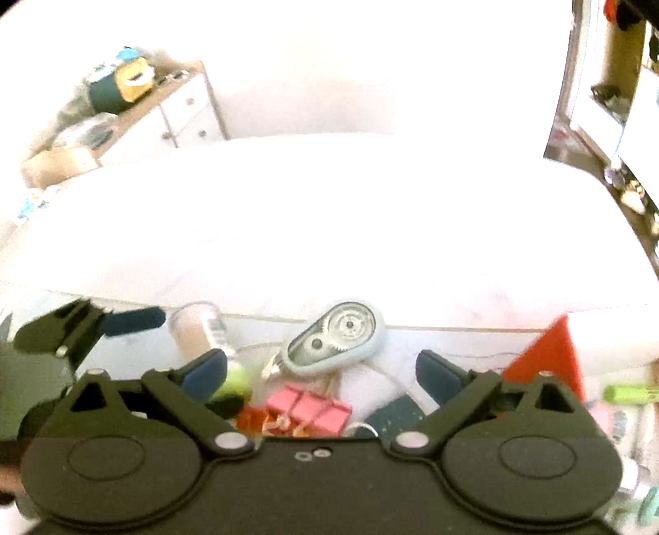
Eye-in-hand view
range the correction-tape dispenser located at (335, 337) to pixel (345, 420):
5.3 cm
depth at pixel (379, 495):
4.4 cm
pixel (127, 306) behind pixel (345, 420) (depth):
6.5 cm
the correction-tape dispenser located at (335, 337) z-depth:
19.3 cm
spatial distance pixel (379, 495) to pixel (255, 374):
15.3 cm
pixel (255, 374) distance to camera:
18.4 cm
